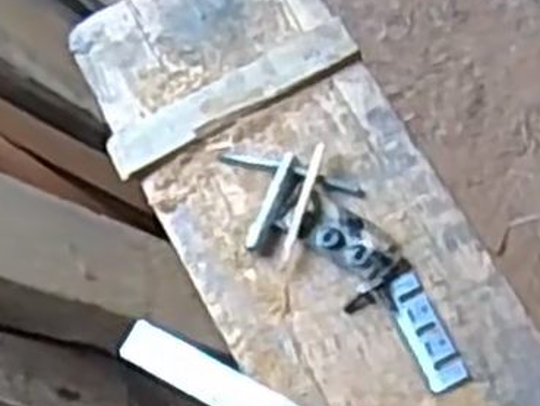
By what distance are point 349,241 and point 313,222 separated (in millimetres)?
30

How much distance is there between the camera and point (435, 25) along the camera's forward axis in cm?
144.0

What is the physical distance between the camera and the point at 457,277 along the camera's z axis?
0.757 meters

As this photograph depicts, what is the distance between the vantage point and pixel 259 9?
2.849ft

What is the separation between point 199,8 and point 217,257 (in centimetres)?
20.5

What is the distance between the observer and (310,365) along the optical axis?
754 millimetres

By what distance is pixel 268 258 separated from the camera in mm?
787

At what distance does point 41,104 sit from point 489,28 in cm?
60.0

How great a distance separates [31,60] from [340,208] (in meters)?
0.513

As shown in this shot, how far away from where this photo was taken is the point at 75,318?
1.102 meters

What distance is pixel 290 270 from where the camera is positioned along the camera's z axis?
781 millimetres

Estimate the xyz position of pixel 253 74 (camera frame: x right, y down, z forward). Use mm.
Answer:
(-12, -96, 840)

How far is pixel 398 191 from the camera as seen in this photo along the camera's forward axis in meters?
0.792

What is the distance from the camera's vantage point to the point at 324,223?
78.7cm

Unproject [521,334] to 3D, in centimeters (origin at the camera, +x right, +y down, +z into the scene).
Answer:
(16.7, 8.8, 73.2)

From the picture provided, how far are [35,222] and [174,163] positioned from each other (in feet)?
0.982

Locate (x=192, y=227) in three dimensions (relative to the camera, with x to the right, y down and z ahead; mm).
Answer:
(-55, 18, 812)

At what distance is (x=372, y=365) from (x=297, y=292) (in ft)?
0.245
